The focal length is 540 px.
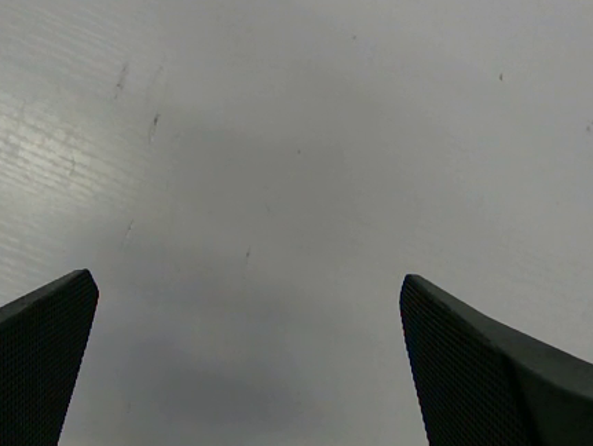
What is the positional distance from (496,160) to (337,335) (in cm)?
15.3

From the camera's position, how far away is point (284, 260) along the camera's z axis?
0.981 ft

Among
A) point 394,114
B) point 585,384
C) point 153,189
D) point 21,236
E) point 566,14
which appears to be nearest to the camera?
point 585,384

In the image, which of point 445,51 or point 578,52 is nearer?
point 445,51

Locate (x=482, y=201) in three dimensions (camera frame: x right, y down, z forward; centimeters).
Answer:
(11.7, -1.4, 34.7)

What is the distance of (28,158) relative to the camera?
0.825 feet

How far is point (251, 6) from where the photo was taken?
29.0cm

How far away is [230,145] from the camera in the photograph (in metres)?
0.287

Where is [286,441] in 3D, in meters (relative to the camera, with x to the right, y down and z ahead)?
(-0.006, 0.121, 0.300)

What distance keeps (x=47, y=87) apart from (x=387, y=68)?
7.42 inches

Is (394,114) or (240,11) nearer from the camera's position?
(240,11)

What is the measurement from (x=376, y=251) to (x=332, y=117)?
0.082 m

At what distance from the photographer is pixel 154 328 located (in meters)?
0.274

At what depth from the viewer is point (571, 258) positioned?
0.375 m

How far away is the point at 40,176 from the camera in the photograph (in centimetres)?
25.3

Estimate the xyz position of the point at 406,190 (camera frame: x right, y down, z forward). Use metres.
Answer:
(0.065, -0.019, 0.326)

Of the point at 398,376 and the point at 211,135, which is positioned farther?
the point at 398,376

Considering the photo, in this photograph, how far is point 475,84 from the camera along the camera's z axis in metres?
0.344

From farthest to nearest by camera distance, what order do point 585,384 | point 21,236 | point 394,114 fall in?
point 394,114, point 21,236, point 585,384

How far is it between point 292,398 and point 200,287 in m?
0.083

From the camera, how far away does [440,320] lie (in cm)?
11.7

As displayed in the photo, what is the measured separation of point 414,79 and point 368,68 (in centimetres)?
3.2

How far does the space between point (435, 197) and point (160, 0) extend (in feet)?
0.637
